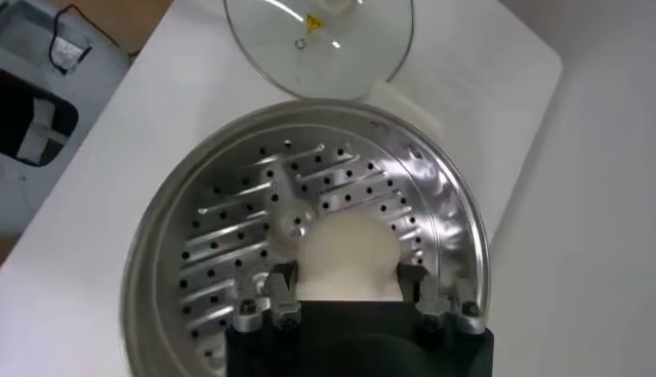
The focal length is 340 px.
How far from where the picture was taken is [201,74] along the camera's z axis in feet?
1.437

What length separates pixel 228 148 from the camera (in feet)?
0.981

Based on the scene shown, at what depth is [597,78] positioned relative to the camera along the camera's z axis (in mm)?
566

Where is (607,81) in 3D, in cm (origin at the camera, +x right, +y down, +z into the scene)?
(45.1, -17.7, 54.4)

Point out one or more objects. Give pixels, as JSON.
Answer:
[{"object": "baozi", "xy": [346, 256]}]

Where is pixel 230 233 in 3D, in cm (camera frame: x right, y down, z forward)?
(-9.2, 3.9, 30.4)

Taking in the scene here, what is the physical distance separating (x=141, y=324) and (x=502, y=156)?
576mm

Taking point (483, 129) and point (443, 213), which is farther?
point (483, 129)

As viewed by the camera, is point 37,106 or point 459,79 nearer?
point 459,79

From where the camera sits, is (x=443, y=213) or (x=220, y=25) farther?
(x=220, y=25)

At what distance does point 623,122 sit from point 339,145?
44.7 centimetres

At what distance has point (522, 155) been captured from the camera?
1.957 feet

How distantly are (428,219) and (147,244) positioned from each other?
0.853 feet

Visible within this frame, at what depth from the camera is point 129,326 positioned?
0.221 meters

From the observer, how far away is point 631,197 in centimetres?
42.4

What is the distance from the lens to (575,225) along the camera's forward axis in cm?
47.0

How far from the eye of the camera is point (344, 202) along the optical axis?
1.110 ft

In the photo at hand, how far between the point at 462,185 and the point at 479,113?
333mm
